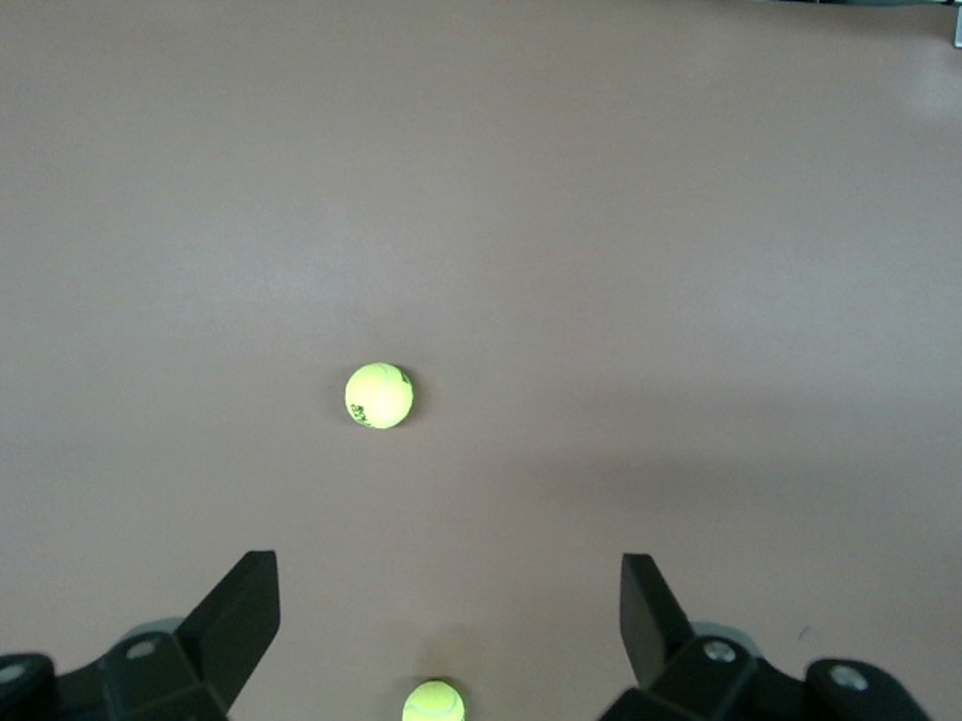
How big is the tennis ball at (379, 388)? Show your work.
True span ≈ 6.7 cm
Endpoints: (379, 362), (379, 428)
Apparent span = 428 - 362 = 66 px
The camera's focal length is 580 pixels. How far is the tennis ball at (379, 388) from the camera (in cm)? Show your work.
Depth = focal length × true span / apparent span = 580 × 6.7 / 66 = 58.9 cm
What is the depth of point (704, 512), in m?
0.65
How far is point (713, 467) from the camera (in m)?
0.64
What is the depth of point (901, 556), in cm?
65.0
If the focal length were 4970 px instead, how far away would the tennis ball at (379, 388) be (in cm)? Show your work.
Depth = focal length × true span / apparent span = 4970 × 6.7 / 66 = 504.5 cm
